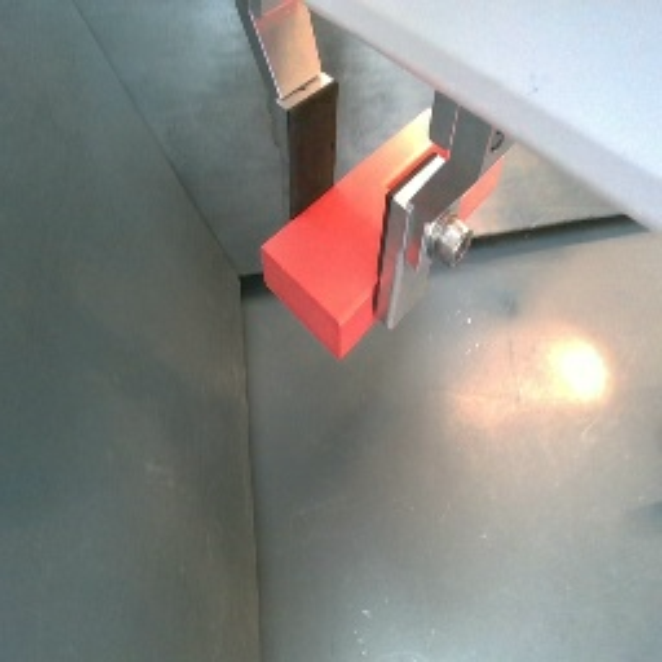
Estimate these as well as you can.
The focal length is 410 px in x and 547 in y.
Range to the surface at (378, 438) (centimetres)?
~20.1 cm.
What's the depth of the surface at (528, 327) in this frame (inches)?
~9.3 in.
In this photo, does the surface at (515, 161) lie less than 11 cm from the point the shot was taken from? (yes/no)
No.
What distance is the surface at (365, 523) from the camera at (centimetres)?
~18.1 cm.
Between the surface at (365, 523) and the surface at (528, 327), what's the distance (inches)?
~5.3 in.
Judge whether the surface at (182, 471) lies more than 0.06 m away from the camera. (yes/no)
Yes.
